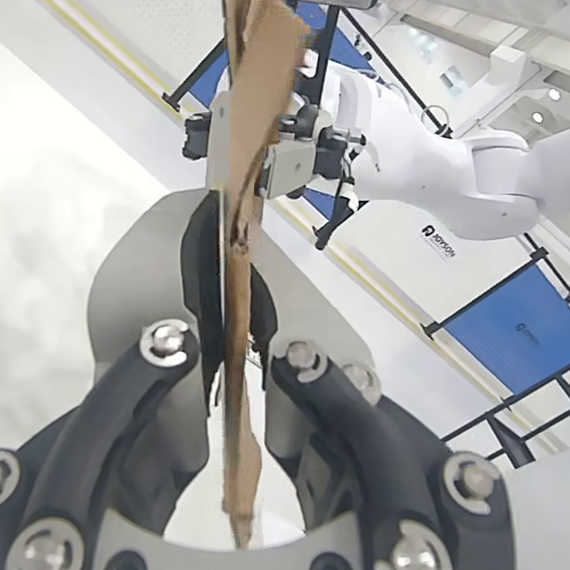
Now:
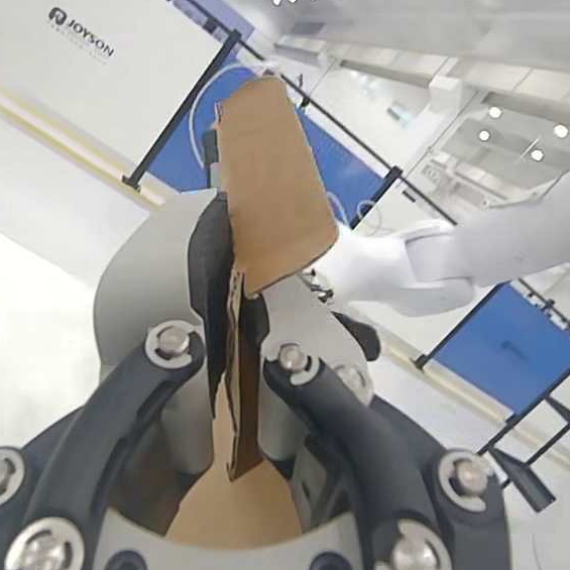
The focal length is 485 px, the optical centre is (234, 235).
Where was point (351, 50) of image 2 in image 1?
[415, 5]
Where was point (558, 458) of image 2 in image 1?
[547, 445]
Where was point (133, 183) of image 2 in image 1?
[173, 101]
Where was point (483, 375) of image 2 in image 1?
[491, 355]
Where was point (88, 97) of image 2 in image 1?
[138, 5]
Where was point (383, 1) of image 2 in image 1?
out of view
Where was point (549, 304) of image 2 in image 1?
out of view
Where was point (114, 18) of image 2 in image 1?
out of view
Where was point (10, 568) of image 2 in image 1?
on the gripper
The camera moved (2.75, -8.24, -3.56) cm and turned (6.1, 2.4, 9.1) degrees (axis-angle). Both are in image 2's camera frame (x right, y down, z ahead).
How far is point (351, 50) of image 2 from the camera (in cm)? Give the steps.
In image 1: (415, 5)
Lens distortion: small
With the camera's turn undone = (415, 5) rotated by (-6.1, -2.4, -9.1) degrees = (352, 45)
Shift in y = 45 − 50 = -5 px, too small to triangulate
Depth ≈ 671.7 cm
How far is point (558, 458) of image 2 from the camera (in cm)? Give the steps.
In image 1: (547, 445)
Lens distortion: too large to triangulate
Depth ≈ 369.3 cm
